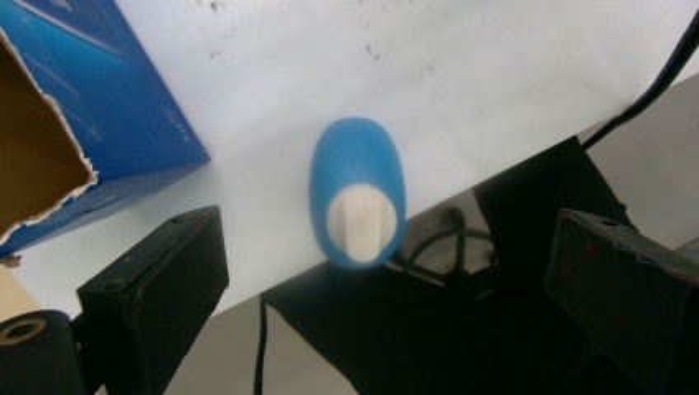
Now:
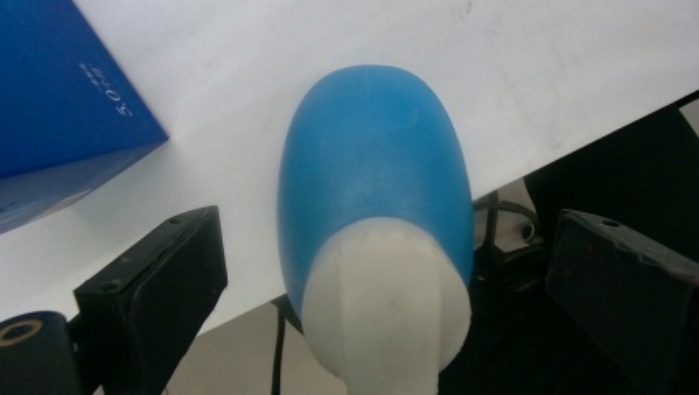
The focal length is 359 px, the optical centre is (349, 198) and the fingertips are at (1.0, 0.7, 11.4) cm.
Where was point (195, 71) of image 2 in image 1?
[232, 114]
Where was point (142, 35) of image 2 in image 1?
[198, 89]
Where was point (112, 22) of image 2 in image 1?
[178, 79]
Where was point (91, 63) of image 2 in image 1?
[168, 107]
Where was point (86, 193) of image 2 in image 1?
[147, 198]
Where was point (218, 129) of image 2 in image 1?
[247, 154]
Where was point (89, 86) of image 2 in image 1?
[167, 122]
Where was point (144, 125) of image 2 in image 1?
[196, 149]
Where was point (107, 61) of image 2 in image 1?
[174, 105]
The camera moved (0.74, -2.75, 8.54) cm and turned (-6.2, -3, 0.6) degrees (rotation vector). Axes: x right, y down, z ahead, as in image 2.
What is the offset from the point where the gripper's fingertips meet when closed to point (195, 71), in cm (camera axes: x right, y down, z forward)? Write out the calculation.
Same point in image 1: (232, 114)
Lens distortion: small
Corrected for the turn = (232, 114) rotated by (6.2, 3, -0.6) degrees = (248, 75)
Parallax in x = 248 − 195 = 53 px
Pixels from centre = 248 − 349 = -101 px
Depth = (focal length × move right − pixels from centre × move ahead) / parallax = (359 × 0.74 − (-101) × 8.54) / 53 = (265.66 − (-862.54)) / 53 = 1128.2 / 53 = 21.3 cm
Right of the camera = (x − centre x) × depth / focal length = (195 − 349) × 21.3 / 359 = -9.1 cm
Down from the camera = (y − centre y) × depth / focal length = (71 − 198) × 21.3 / 359 = -7.5 cm
From the fingertips = (right, down, depth) − fingertips = (-9.1, -7.5, 21.3) − (1.0, 0.7, 11.4) = (-10.1, -8.2, 9.9) cm
Between the fingers? no
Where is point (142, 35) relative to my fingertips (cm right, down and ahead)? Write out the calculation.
Same point in image 1: (198, 89)
Lens distortion: small
Corrected for the turn = (198, 89) rotated by (6.2, 3, -0.6) degrees = (213, 49)
Parallax in x = 213 − 142 = 71 px
Pixels from centre = 213 − 349 = -136 px
Depth = (focal length × move right − pixels from centre × move ahead) / parallax = (359 × 0.74 − (-136) × 8.54) / 71 = (265.66 − (-1161.44)) / 71 = 1427.1 / 71 = 20.1 cm
Right of the camera = (x − centre x) × depth / focal length = (142 − 349) × 20.1 / 359 = -11.6 cm
Down from the camera = (y − centre y) × depth / focal length = (35 − 198) × 20.1 / 359 = -9.1 cm
From the fingertips = (right, down, depth) − fingertips = (-11.6, -9.1, 20.1) − (1.0, 0.7, 11.4) = (-12.6, -9.8, 8.7) cm
Between the fingers? no
